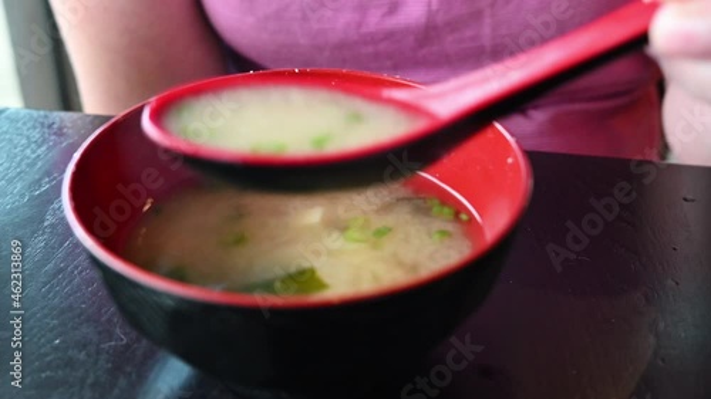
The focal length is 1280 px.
What's the end-to-end length of the miso soup at pixel (299, 239)? Answer: Around 81 mm long.
Longest dimension, the soup in spoon at pixel (286, 119) vs the bowl's red interior at pixel (157, 172): which is greater? Answer: The bowl's red interior, I'd say.
need distance the soup in spoon at pixel (286, 119) to the miso soup at pixel (299, 239) Answer: The distance is about 29 mm.
How far away does the bowl's red interior at pixel (157, 172) sit from the point where this was shot? Answer: Its depth is about 329 mm.
